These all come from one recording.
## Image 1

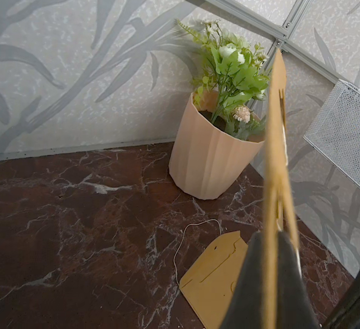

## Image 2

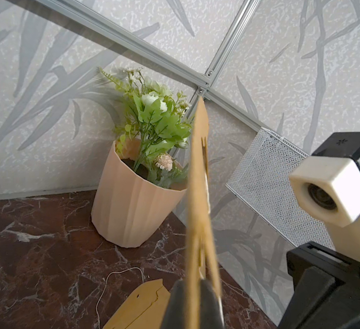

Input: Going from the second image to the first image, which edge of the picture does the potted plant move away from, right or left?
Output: left
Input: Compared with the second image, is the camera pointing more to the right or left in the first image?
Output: left
